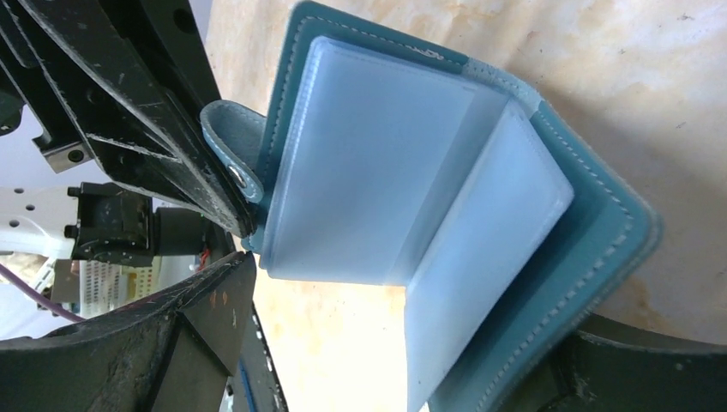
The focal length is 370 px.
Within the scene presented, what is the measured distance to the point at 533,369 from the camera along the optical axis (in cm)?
8.4

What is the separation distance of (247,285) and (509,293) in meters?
0.092

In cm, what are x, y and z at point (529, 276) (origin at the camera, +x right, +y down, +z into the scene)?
(3.9, 1.6, 8.6)

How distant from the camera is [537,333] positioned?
81mm

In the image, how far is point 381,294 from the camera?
0.669 ft

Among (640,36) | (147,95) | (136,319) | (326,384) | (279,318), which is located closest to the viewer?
(136,319)

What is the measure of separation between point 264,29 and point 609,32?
0.329m

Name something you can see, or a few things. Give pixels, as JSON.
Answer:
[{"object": "pale sleeves", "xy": [369, 172]}]

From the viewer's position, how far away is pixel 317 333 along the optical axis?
26.2 cm

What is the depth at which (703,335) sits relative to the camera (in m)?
0.095

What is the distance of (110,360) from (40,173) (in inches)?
30.61

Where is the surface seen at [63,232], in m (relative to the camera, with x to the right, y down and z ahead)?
(-0.301, 0.024, 0.367)

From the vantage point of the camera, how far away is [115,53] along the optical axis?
12.4 centimetres

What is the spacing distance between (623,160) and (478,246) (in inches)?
2.10

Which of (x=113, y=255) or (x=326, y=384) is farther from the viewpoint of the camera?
(x=113, y=255)

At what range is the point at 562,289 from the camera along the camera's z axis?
76 mm

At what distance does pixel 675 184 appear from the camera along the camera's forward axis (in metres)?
0.100

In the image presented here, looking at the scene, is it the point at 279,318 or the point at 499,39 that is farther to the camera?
the point at 279,318
